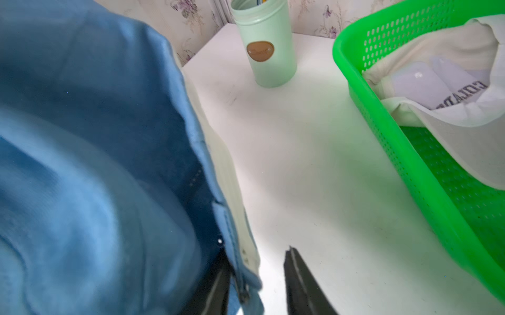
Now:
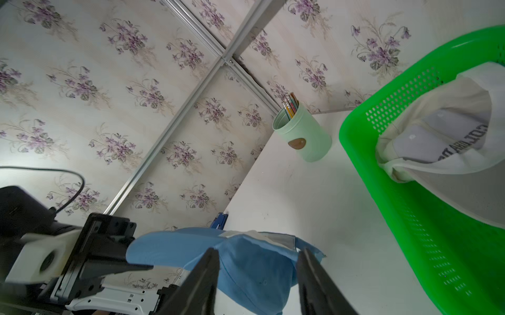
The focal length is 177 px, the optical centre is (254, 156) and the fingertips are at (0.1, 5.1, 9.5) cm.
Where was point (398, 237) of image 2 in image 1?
[426, 188]
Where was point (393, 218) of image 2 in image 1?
[418, 163]
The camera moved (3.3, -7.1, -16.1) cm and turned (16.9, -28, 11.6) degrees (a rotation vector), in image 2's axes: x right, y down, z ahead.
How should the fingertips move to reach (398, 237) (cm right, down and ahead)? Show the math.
Match in image 1: (426, 188)
Lens distortion: small
With the camera's turn undone = (426, 188) rotated by (-16.9, 28, -11.6) degrees = (909, 227)
Parallax in x = 909 − 398 = 511 px
Pixels from centre = 909 − 254 = 655 px
Depth = (focal length × move right − pixels from centre × move ahead) ÷ parallax = (177 × 3.3 − 655 × (-16.1)) ÷ 511 = (584.1 − (-10545.5)) ÷ 511 = 11129.6 ÷ 511 = 21.8 cm
Right of the camera ≈ 17.9 cm
Down from the camera ≈ 9.3 cm
From the fingertips = (right, down, depth) − fingertips = (17.9, 9.3, 21.8) − (0.1, 5.1, 9.5) = (17.8, 4.2, 12.3) cm
Between the fingers? no
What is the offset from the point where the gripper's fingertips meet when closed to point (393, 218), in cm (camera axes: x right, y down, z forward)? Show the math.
Match in image 1: (418, 163)
Lens distortion: small
With the camera's turn undone = (418, 163) rotated by (-16.9, 28, -11.6) degrees = (786, 166)
Parallax in x = 786 − 393 = 393 px
Pixels from centre = 786 − 254 = 532 px
Depth = (focal length × move right − pixels from centre × move ahead) ÷ parallax = (177 × 3.3 − 532 × (-16.1)) ÷ 393 = (584.1 − (-8565.2)) ÷ 393 = 9149.3 ÷ 393 = 23.3 cm
Right of the camera ≈ 18.4 cm
Down from the camera ≈ 7.7 cm
From the fingertips = (right, down, depth) − fingertips = (18.4, 7.7, 23.3) − (0.1, 5.1, 9.5) = (18.3, 2.6, 13.8) cm
Between the fingers? no
